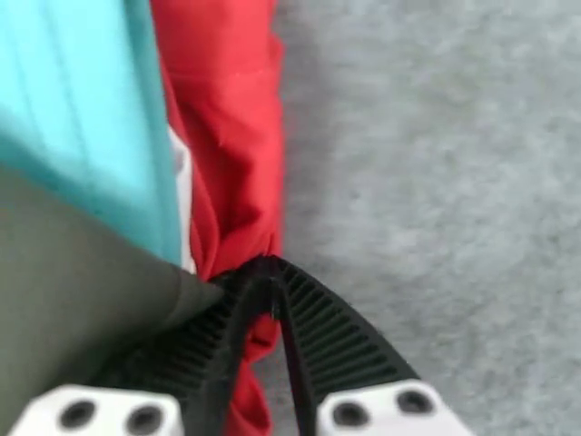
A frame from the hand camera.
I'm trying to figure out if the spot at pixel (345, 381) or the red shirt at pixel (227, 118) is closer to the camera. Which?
Going with the spot at pixel (345, 381).
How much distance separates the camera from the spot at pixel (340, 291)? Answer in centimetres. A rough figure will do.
12 centimetres from the camera.
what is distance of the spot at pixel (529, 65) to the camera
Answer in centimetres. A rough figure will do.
Around 10 centimetres.
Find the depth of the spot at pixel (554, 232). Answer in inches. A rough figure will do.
Its depth is about 4 inches.
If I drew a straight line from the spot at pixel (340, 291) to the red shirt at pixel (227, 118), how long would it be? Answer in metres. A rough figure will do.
About 0.06 metres.
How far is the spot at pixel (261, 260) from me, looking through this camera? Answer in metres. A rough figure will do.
Approximately 0.11 metres.
